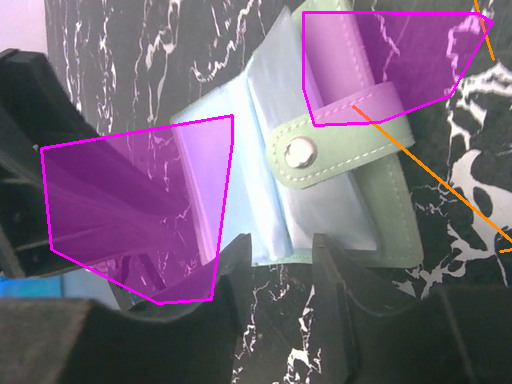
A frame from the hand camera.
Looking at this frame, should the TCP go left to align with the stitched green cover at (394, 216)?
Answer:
no
